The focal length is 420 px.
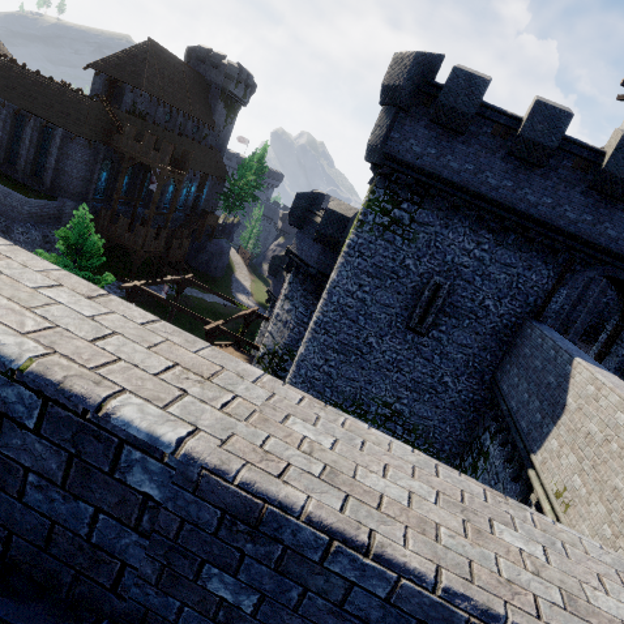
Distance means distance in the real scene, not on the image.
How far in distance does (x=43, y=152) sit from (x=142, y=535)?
47720 mm

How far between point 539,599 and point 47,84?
168 ft

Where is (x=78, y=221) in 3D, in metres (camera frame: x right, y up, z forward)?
(-12.89, 5.05, 24.55)

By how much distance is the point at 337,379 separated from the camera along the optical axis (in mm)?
18222

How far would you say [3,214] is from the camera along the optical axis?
1453 inches

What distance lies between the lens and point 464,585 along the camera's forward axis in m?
1.56

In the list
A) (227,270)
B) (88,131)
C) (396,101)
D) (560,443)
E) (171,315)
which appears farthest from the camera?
(227,270)

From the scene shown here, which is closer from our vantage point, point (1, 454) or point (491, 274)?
point (1, 454)

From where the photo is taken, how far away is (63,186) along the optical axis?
133 ft

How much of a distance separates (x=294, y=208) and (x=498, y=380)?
14050mm

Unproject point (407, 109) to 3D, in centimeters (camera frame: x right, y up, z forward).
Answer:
(354, 738, 1511)

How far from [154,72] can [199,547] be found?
5657cm

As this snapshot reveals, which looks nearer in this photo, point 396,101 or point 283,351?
point 396,101

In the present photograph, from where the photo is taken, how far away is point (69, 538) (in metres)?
1.96

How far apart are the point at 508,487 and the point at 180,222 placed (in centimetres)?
5402

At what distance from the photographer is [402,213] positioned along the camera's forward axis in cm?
1631

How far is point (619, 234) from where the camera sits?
13904mm

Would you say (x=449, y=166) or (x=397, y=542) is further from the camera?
(x=449, y=166)

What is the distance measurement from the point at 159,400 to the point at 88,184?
4641 centimetres

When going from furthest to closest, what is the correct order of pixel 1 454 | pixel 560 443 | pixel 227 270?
pixel 227 270 > pixel 560 443 > pixel 1 454

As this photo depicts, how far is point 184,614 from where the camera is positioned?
6.08 ft

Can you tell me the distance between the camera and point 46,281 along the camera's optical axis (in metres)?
2.63

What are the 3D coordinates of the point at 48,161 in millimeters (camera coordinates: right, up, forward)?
(-23616, 13629, 40128)
